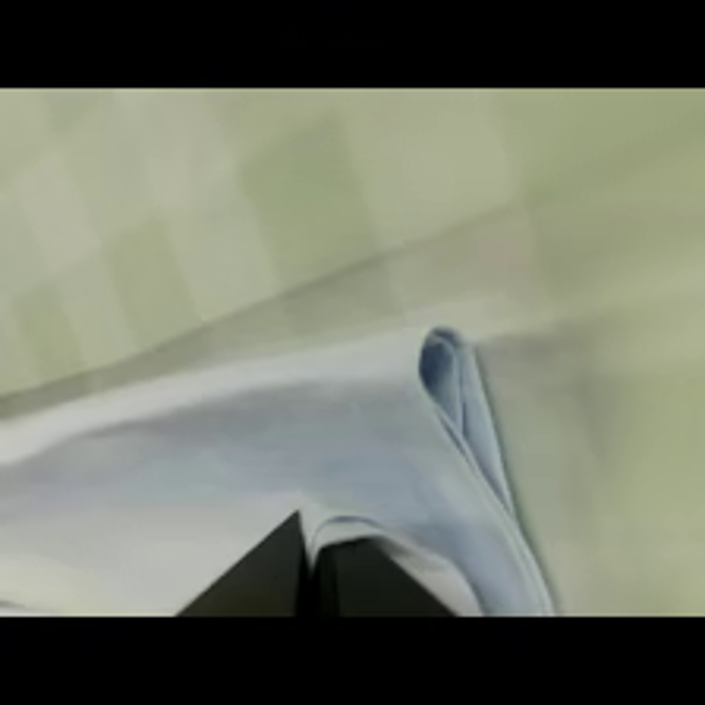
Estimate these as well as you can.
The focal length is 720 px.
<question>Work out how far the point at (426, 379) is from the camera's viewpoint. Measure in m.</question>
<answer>0.197</answer>
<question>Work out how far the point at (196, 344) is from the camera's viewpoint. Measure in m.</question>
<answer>0.252</answer>
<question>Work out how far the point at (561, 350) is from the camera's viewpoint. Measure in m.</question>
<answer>0.168</answer>
